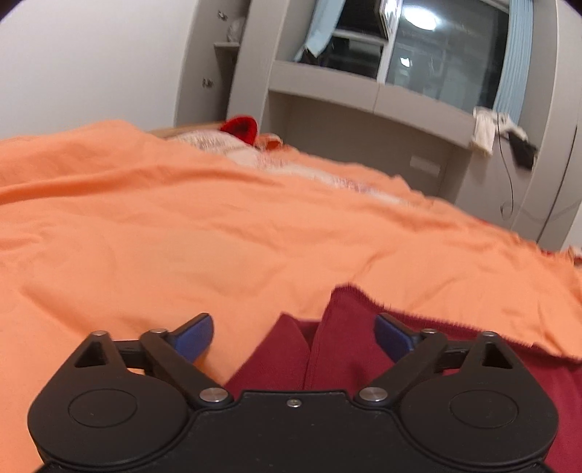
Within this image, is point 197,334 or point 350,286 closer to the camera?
point 197,334

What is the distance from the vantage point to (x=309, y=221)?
1.141 ft

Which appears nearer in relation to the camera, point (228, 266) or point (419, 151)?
point (228, 266)

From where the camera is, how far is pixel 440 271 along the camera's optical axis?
1.026 feet

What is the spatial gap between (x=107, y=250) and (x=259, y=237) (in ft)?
0.538

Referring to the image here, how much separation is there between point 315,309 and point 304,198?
21.0 cm

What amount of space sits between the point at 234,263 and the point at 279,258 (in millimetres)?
54

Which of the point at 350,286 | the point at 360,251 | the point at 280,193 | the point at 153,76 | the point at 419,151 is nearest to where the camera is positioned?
the point at 350,286

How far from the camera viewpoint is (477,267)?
1.146ft

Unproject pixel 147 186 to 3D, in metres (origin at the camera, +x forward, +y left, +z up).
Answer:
(0.327, 0.205, 0.090)

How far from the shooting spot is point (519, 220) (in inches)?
50.65

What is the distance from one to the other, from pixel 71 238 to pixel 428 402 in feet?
0.964

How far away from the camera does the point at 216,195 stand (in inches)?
13.73

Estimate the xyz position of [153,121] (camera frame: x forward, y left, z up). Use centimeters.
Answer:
(134.0, 86.2, 78.3)

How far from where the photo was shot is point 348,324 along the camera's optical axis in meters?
0.170

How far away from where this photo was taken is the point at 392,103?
130.5 cm

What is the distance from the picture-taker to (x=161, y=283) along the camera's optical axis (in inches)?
7.36

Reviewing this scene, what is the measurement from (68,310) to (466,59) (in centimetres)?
268.6

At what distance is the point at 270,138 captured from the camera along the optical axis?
1071 mm

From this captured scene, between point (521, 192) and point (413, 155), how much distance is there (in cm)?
87.3

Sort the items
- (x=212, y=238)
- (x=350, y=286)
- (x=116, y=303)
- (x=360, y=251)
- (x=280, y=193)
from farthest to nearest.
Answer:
(x=280, y=193), (x=360, y=251), (x=212, y=238), (x=350, y=286), (x=116, y=303)

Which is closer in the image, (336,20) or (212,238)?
(212,238)

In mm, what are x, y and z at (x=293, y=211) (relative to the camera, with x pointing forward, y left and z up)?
(357, 4, 53)
